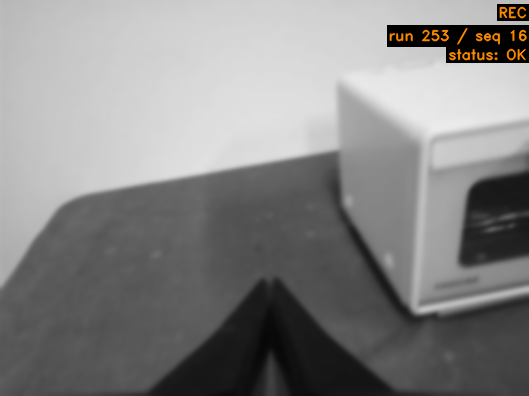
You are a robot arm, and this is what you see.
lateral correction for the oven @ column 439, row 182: right
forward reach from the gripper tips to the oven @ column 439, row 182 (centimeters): 15.9
